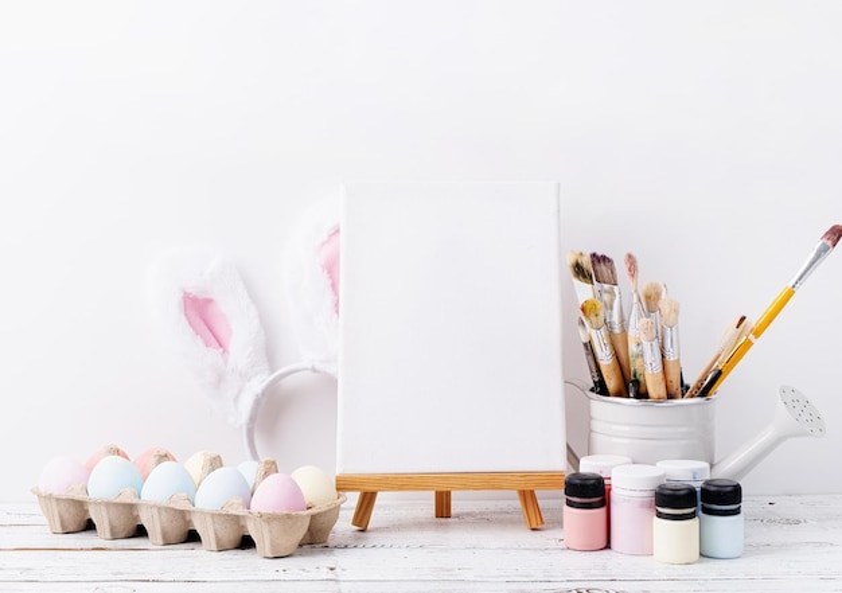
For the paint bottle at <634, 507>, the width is 0.1 feet.
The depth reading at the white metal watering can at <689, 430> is 4.4 feet.
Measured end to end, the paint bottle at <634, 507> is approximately 0.2 feet.
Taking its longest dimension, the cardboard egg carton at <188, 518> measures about 0.8 feet.
